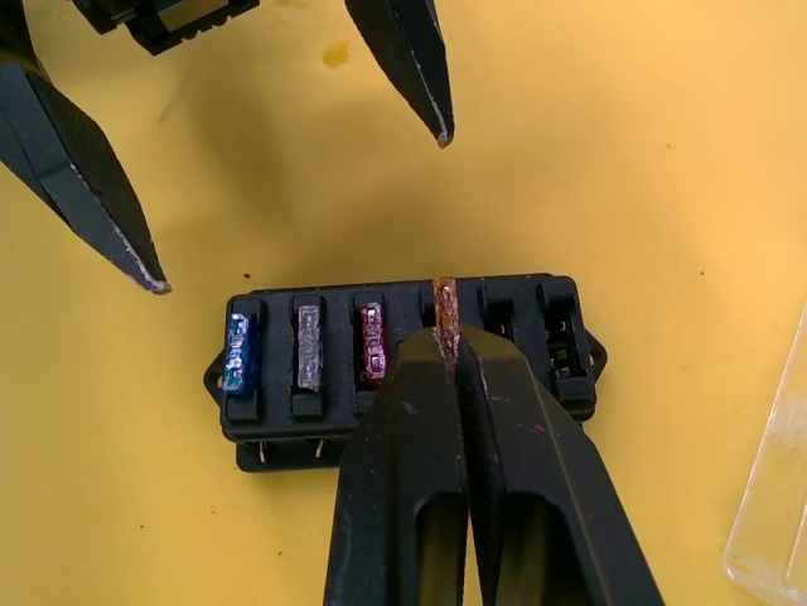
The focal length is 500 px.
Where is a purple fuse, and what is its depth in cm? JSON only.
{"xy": [309, 340], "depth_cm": 12.6}
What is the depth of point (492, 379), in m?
0.073
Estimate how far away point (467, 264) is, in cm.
15.6
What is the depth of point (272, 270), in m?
0.157
